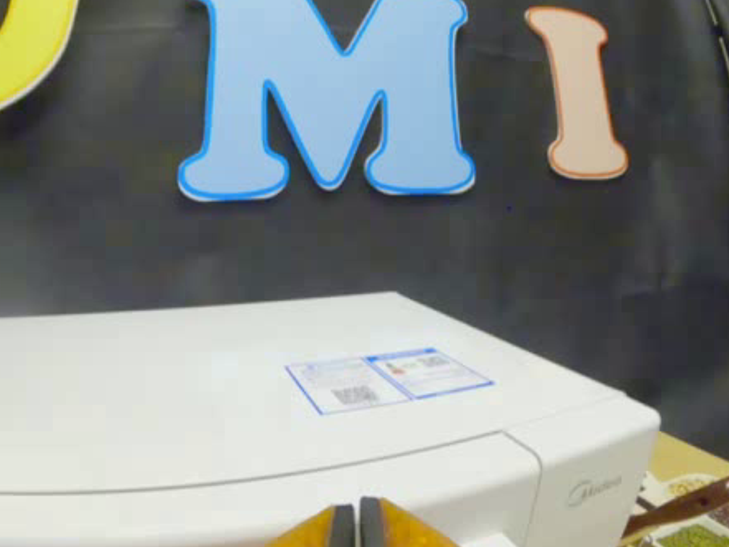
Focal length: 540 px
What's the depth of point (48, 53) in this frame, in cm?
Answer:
42 cm.
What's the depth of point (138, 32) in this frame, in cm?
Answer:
46 cm.
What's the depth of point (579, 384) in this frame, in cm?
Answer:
24 cm.
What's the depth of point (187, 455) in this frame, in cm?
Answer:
17 cm.
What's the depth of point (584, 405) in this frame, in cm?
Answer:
22 cm.
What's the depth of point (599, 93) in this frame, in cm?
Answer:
74 cm.
